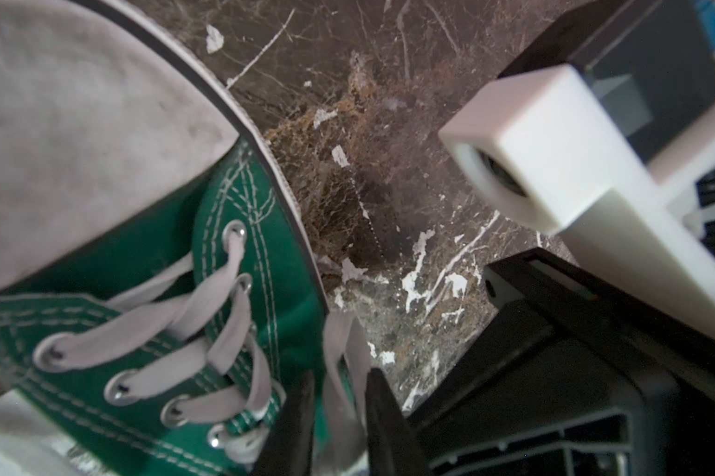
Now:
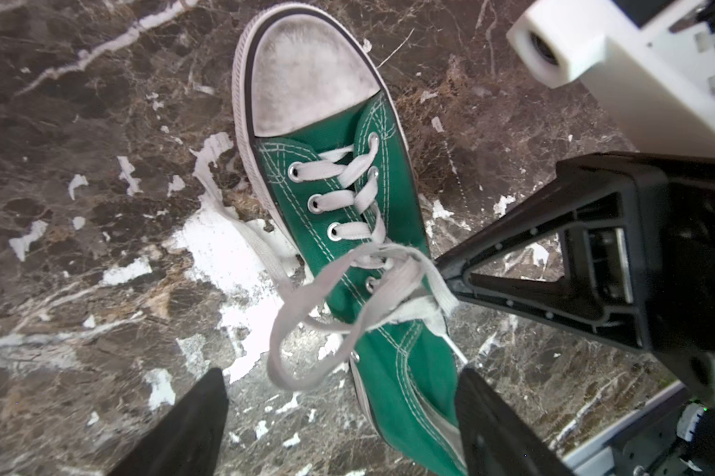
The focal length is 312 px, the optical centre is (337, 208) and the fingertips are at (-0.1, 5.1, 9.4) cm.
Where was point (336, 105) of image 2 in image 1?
[139, 196]
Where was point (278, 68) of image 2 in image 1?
out of view
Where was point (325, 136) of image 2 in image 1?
[123, 256]
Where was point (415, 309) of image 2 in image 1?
out of view
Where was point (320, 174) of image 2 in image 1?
[122, 344]
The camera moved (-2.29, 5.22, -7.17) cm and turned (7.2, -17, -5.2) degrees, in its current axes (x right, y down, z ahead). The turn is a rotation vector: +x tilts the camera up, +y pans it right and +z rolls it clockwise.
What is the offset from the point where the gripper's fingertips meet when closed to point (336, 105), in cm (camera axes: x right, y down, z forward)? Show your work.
In image 1: (139, 196)
Lens distortion: small
Without the rotation = (139, 196) rotated by (-7.2, 17, 5.2) degrees = (251, 223)
Parallax in y = 223 − 105 = 118 px
Pixels from centre = 223 − 208 = 15 px
Depth = (focal length × move down − pixels from centre × move ahead) ÷ parallax = (312 × 5.22 − 15 × (-7.17)) ÷ 118 = (1628.64 − (-107.55)) ÷ 118 = 1736.19 ÷ 118 = 14.7 cm
Right of the camera ≈ -0.1 cm
Down from the camera ≈ -4.5 cm
Offset = (right, down, depth) − fingertips = (-0.1, -4.5, 14.7) − (-0.1, 5.1, 9.4) = (0.0, -9.6, 5.3) cm
Between the fingers? no
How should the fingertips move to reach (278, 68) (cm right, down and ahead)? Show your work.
In image 1: out of view, so can't triangulate
Estimated depth ≈ 14.6 cm
Right of the camera ≈ -2.8 cm
Down from the camera ≈ -6.1 cm
Offset = (right, down, depth) − fingertips = (-2.8, -6.1, 14.6) − (-0.1, 5.1, 9.4) = (-2.7, -11.2, 5.2) cm
Between the fingers? no
